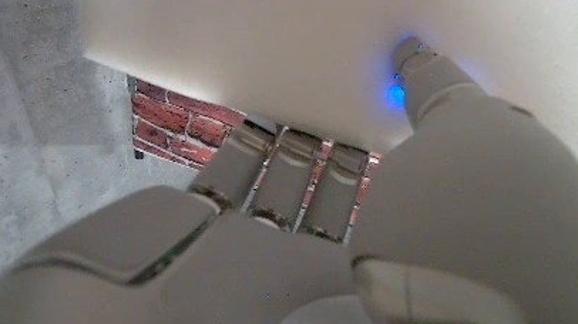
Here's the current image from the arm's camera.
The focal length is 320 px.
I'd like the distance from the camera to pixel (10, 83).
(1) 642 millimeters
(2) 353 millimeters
1
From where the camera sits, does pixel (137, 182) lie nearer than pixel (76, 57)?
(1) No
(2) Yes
1
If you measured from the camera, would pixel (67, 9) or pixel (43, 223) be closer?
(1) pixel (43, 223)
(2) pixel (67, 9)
2
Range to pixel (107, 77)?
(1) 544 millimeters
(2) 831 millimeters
2
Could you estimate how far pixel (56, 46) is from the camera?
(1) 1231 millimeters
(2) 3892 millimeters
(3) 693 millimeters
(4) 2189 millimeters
3
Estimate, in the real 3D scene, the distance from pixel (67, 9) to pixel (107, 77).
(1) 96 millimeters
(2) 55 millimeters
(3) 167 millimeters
3
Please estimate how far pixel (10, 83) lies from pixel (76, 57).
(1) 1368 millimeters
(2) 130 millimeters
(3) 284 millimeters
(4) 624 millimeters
2
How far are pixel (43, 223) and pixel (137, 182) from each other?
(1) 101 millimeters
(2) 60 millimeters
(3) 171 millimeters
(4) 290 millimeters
4
